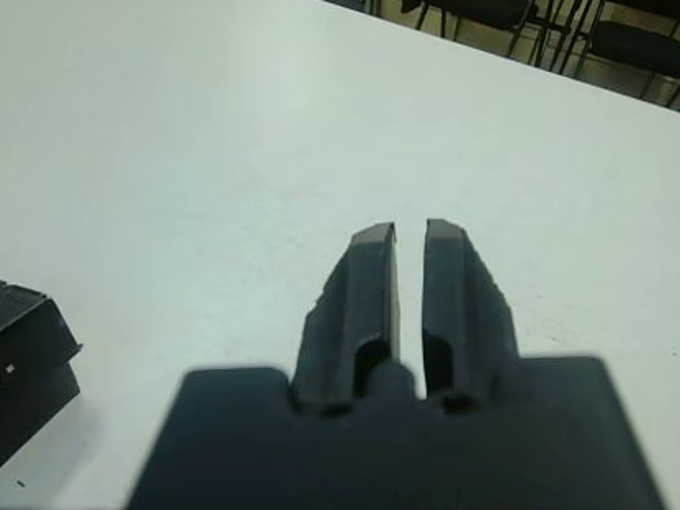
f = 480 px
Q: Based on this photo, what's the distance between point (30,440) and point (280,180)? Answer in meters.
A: 0.186
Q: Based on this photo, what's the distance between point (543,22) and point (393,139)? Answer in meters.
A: 2.452
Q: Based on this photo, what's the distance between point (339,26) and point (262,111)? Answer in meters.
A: 0.228
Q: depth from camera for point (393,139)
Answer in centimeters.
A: 36.9
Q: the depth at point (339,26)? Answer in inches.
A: 21.5
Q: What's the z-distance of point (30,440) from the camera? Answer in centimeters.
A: 18.2
